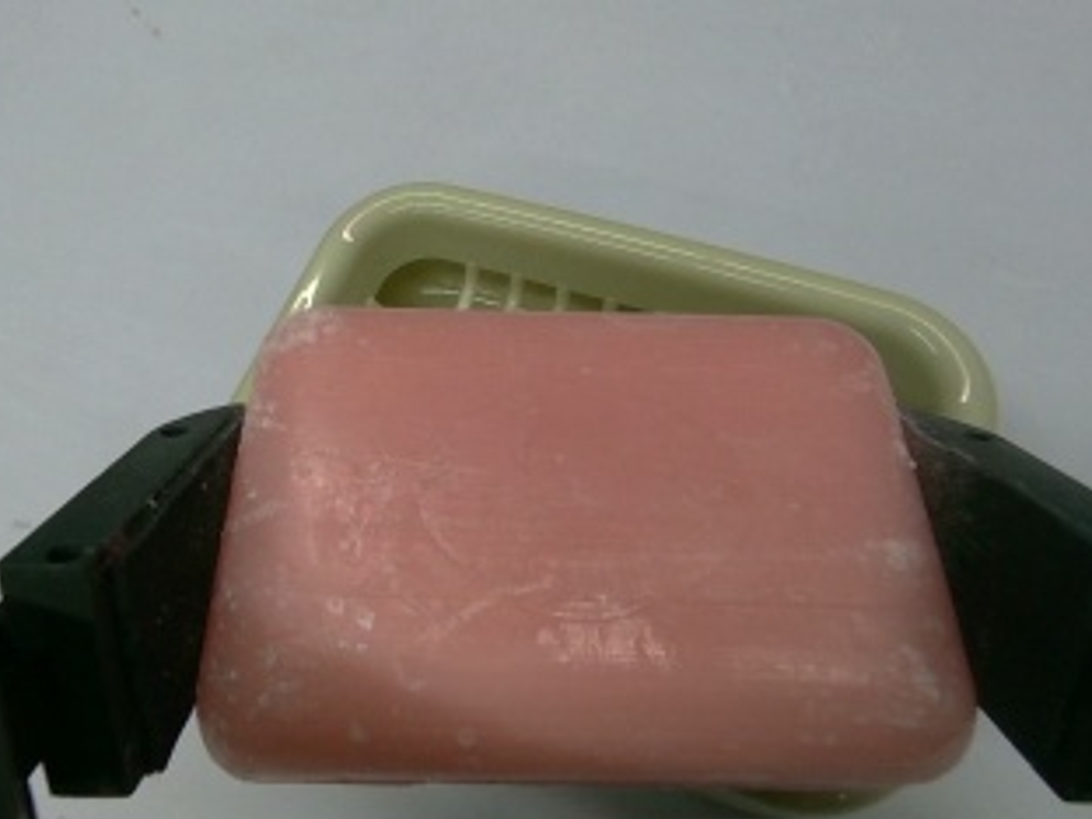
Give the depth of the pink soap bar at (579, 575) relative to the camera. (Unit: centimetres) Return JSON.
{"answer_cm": 7.2}
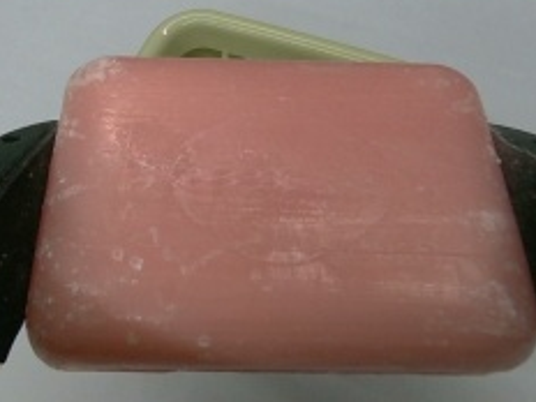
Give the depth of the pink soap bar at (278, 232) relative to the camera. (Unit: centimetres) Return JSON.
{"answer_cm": 7.3}
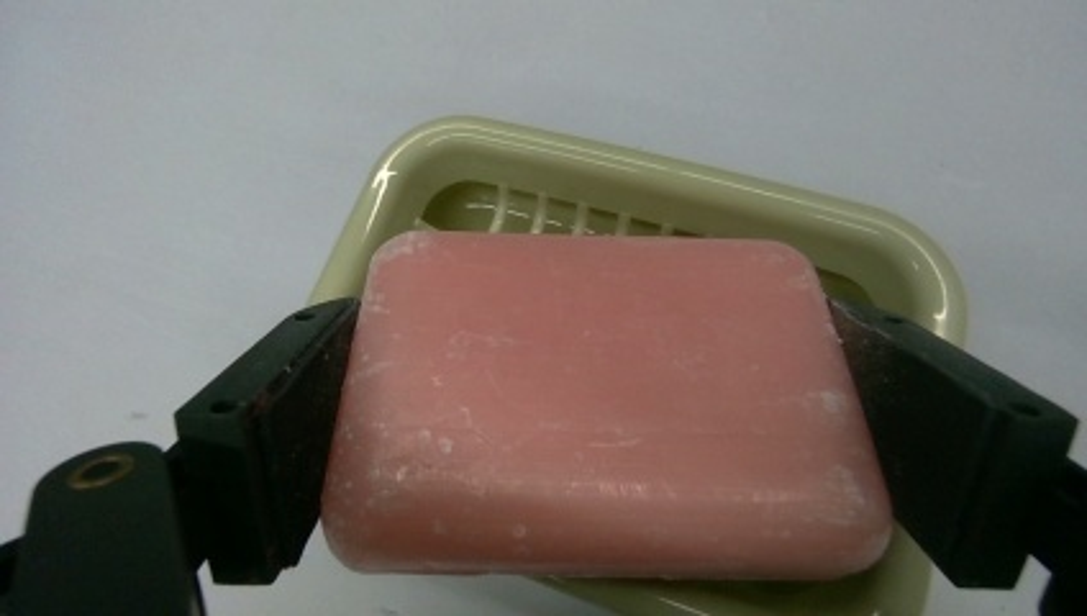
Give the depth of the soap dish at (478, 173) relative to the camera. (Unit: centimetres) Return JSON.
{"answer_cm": 13.1}
